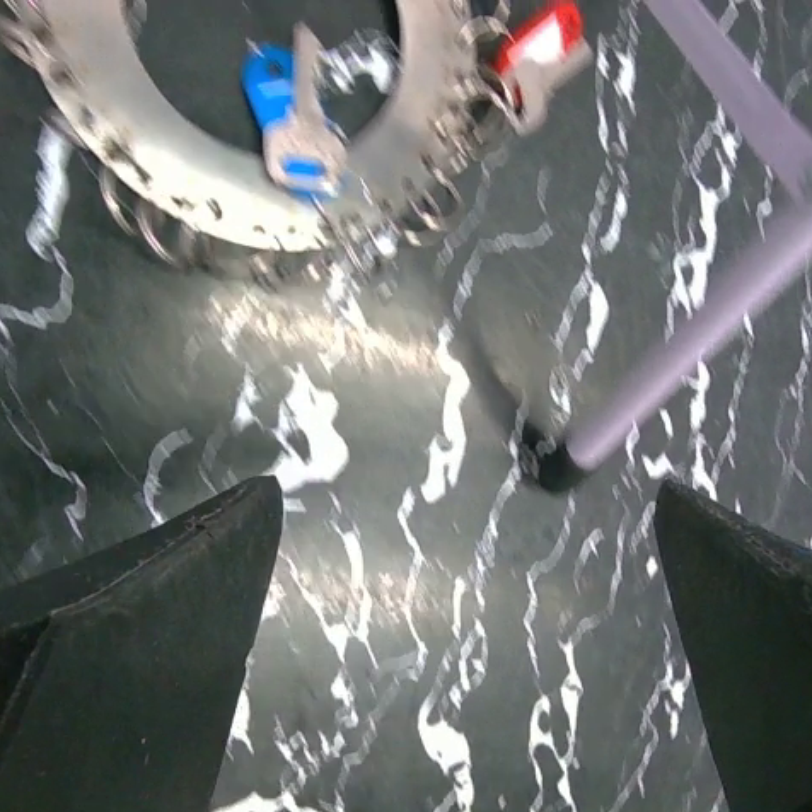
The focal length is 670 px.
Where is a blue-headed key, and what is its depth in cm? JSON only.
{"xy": [304, 149], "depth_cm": 21.4}
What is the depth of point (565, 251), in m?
0.275
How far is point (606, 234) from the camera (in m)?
0.283
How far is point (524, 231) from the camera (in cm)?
26.5
